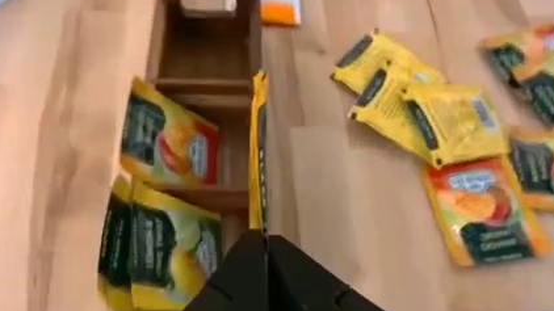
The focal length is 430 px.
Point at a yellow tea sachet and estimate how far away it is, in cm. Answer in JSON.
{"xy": [487, 223], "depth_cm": 28.7}
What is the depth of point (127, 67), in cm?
35.5
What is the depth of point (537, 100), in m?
0.329
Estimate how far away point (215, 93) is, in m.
0.293
